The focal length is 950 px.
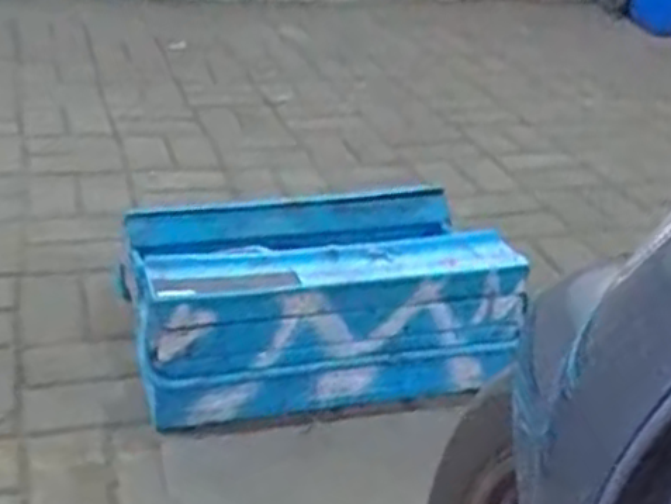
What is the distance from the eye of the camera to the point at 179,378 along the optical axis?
1.261 m

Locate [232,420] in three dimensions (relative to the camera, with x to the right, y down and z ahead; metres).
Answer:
(-0.143, 0.234, 1.314)

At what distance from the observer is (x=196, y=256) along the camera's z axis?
1.324 meters

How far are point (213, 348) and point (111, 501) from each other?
233mm

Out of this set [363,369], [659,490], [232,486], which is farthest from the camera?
[363,369]

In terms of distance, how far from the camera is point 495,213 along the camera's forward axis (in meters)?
2.162

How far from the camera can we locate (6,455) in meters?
1.225

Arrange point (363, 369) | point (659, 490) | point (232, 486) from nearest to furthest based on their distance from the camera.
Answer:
point (659, 490), point (232, 486), point (363, 369)

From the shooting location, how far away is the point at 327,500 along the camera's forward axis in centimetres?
119.5

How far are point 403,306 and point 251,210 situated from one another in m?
0.325

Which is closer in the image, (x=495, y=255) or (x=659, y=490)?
(x=659, y=490)

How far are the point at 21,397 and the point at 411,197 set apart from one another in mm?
690

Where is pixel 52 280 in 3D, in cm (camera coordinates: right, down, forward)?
(-51.0, 5.2, 169.4)

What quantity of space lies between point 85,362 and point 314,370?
1.237ft

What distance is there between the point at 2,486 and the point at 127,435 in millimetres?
180

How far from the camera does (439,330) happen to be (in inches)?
54.01

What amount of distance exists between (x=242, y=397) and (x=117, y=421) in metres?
0.180

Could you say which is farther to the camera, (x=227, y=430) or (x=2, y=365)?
(x=2, y=365)

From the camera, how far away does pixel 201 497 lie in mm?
1194

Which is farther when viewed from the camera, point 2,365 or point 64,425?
point 2,365

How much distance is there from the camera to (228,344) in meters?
1.268

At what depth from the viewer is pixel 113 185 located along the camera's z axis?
2.034 meters

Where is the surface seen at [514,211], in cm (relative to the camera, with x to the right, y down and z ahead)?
(40.4, -9.1, 215.6)
